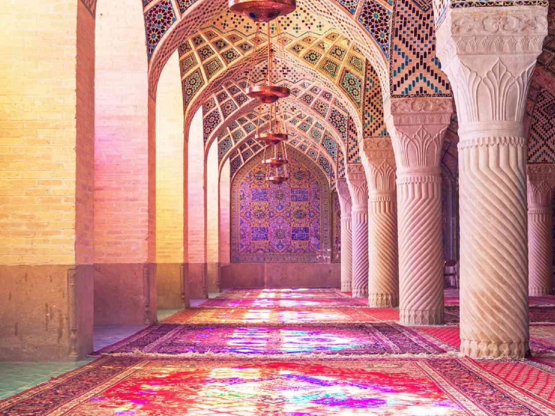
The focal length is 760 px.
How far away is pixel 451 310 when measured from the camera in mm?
11872

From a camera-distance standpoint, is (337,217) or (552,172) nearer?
(552,172)

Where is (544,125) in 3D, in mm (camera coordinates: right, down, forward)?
(5097, -1579, 14611)

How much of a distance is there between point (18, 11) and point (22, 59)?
407mm

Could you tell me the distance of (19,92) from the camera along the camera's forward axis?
6320 mm

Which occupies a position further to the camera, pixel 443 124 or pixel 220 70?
pixel 220 70

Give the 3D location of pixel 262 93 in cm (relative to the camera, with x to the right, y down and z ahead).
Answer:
(-19, -146, 972)

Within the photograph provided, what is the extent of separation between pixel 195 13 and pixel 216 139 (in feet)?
29.7

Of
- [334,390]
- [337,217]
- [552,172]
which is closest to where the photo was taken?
[334,390]

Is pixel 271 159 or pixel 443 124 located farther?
pixel 271 159

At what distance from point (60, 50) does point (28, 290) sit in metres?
2.01

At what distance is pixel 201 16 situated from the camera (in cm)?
1043

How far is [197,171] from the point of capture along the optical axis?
16.1 m

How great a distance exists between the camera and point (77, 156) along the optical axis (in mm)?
6299

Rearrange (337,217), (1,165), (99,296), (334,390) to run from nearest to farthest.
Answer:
1. (334,390)
2. (1,165)
3. (99,296)
4. (337,217)

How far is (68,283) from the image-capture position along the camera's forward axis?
6.13m

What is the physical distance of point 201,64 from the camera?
1267 centimetres

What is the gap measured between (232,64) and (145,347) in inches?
271

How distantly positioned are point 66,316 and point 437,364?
9.66 feet

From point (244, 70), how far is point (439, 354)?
8332 millimetres

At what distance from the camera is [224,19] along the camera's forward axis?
468 inches

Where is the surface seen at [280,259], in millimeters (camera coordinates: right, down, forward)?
(78, 1542, 22814)

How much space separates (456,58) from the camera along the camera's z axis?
6.23 metres
